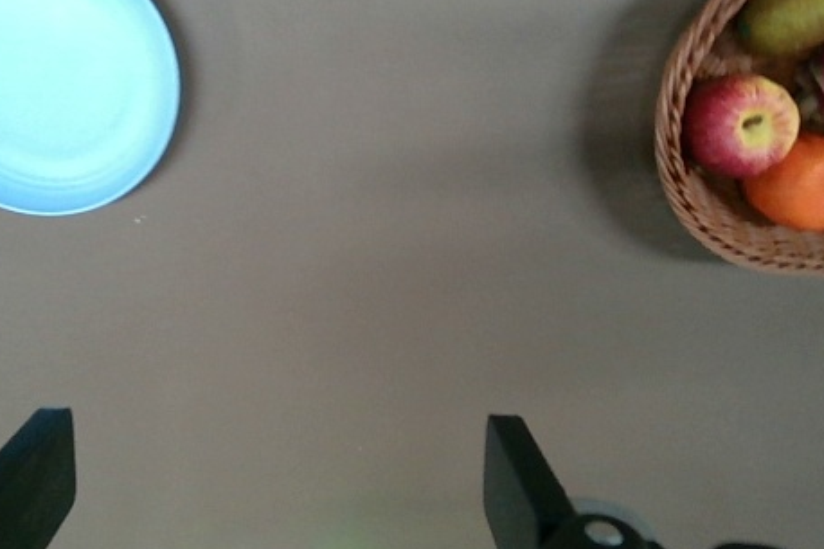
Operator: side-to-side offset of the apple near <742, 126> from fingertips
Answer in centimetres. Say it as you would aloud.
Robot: twenty-nine centimetres to the right
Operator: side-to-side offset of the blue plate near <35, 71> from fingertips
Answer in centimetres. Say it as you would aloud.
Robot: twenty centimetres to the left
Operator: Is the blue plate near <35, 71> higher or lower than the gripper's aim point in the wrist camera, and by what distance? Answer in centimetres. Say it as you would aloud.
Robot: twelve centimetres up
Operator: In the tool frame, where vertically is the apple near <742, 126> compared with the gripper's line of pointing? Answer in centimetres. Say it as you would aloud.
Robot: eight centimetres up
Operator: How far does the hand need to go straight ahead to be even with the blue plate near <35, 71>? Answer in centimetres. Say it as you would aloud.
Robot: thirty-five centimetres
